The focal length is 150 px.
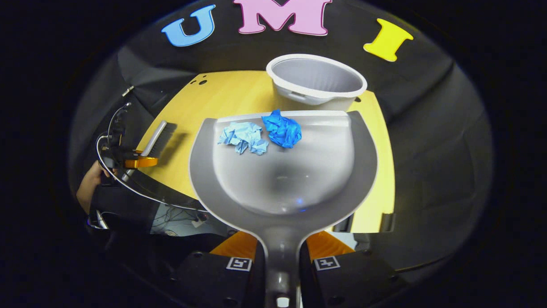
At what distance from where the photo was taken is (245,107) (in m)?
0.390

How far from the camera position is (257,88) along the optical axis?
0.419 m

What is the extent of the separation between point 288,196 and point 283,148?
64 millimetres

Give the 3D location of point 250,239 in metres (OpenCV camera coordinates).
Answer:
(-0.019, 0.077, 0.094)

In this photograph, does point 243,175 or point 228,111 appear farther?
point 228,111

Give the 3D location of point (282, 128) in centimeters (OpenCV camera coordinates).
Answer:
(1.0, -3.3, 15.9)

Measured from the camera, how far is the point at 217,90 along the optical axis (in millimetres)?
429

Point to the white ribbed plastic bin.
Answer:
(316,80)

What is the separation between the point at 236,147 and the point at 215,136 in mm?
40

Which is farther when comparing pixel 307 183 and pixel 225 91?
pixel 225 91

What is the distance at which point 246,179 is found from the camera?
161mm

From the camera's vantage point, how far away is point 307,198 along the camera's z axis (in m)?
0.145

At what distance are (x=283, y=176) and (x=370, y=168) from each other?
9.7 cm

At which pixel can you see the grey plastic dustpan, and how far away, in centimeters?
(284, 175), 16.2 centimeters

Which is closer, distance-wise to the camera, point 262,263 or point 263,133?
point 262,263

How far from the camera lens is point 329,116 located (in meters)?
0.165

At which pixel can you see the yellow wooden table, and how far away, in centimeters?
(232,99), 40.4 centimeters

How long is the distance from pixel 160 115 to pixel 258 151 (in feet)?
1.661

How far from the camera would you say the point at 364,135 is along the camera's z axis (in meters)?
0.144

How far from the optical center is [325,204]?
133 millimetres
